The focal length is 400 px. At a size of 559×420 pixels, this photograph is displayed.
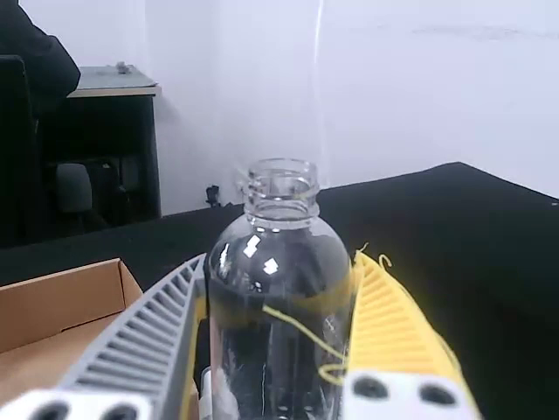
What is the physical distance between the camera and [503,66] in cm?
61.8

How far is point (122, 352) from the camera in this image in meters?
0.088

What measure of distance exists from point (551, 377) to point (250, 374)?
318 millimetres

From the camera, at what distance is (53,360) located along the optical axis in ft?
1.004

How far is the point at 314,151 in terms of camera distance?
3.303 ft

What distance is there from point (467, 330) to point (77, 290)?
348 mm

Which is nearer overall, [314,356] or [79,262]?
[314,356]

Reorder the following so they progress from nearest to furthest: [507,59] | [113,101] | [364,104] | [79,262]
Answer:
[79,262] < [507,59] < [364,104] < [113,101]

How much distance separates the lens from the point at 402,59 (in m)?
0.746

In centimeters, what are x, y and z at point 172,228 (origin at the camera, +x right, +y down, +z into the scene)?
(-13.0, 3.3, 53.5)

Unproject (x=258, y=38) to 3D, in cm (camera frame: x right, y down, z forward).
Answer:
(-2.8, -45.0, 107.8)

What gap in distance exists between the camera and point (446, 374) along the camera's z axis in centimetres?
8.1

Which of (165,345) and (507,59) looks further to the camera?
(507,59)

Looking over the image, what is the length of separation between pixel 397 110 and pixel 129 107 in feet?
3.011

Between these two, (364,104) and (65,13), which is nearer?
(364,104)

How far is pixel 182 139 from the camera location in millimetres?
1453

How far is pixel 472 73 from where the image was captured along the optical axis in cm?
65.5

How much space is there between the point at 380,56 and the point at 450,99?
16.7 centimetres

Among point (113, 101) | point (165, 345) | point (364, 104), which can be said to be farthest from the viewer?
point (113, 101)

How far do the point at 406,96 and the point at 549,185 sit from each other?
0.935 ft

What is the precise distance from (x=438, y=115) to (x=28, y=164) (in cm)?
67.9

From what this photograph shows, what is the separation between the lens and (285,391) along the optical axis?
11.3cm

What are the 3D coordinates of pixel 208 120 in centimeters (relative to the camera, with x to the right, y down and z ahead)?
(-21.7, -29.9, 141.2)
